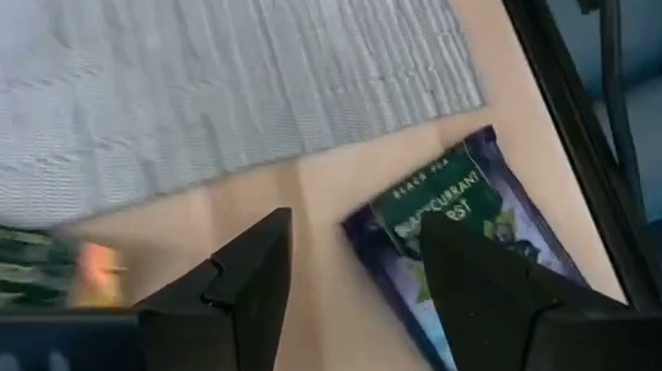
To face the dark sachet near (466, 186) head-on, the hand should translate 0.036 m to the right and 0.002 m up.
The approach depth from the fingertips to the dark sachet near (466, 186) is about 0.026 m.
